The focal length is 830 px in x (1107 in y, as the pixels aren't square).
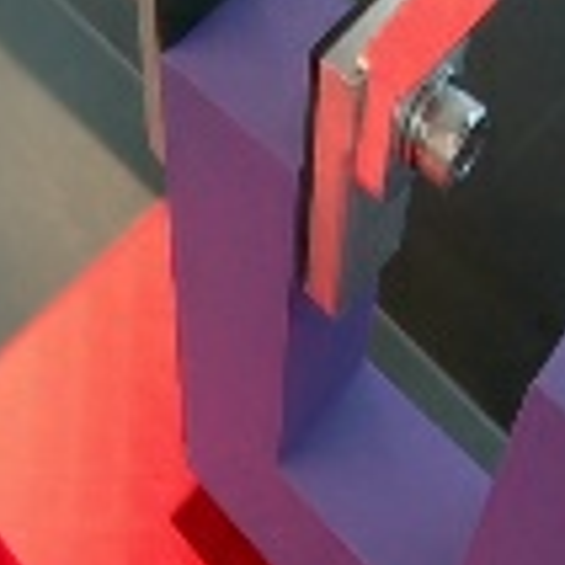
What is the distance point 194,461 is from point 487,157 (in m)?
0.133

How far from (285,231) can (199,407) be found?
0.217 ft

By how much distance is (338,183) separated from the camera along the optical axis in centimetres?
12.4

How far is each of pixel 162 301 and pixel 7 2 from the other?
198mm

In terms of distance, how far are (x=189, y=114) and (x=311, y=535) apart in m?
0.077

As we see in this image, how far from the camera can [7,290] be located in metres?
0.312

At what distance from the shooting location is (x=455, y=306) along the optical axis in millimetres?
305

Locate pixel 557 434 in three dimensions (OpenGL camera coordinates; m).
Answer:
(0.036, -0.015, -0.112)

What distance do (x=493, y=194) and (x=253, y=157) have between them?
171mm

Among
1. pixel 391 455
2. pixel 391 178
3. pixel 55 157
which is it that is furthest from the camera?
pixel 55 157

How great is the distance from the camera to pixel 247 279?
15.1 cm

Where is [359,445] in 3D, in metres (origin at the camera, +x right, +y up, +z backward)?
(0.017, -0.027, -0.183)

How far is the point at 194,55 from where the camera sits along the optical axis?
139 millimetres

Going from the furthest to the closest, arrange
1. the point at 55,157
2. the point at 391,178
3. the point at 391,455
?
the point at 55,157, the point at 391,455, the point at 391,178

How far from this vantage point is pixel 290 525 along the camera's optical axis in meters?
0.186

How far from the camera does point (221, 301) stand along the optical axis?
16.2 centimetres

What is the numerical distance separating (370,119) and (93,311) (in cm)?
15.0

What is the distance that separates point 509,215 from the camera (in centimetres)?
28.5

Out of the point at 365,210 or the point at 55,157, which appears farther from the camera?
the point at 55,157

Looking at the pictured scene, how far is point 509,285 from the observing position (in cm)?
29.1

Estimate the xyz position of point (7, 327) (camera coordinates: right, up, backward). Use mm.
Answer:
(-103, -13, -304)

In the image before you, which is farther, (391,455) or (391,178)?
(391,455)
